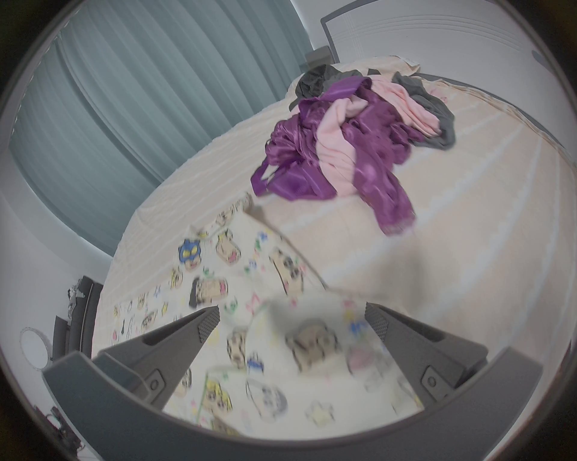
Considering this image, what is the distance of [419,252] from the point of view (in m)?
0.115

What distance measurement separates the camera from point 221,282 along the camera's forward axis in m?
0.177

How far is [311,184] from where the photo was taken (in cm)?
19.0

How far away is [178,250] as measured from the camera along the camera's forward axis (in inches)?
8.48

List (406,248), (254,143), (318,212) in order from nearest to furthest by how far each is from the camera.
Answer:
(406,248), (318,212), (254,143)

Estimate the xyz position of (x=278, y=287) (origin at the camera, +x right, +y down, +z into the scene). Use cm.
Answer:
(-1.0, 5.7, 15.2)

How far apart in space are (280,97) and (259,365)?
1.589m

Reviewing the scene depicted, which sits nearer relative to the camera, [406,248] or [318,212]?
[406,248]

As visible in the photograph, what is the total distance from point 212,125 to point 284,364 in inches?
56.80

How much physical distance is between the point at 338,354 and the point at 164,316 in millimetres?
259

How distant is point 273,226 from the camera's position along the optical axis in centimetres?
20.3

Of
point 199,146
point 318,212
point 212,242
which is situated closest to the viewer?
point 318,212

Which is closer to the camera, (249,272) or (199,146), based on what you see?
(249,272)

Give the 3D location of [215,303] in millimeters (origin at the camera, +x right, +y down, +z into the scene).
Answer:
(-86, 86, 165)

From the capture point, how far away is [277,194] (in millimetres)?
221

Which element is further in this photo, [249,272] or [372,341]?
[249,272]

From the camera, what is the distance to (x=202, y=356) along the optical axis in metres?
0.130

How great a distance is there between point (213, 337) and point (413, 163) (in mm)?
333

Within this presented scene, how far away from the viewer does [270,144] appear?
0.281 m

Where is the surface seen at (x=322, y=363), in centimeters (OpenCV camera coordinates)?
(2.7, 10.2, 9.6)

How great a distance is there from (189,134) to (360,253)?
4.764ft

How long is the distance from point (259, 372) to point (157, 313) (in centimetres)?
22.2

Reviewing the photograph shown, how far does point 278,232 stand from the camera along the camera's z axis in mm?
194
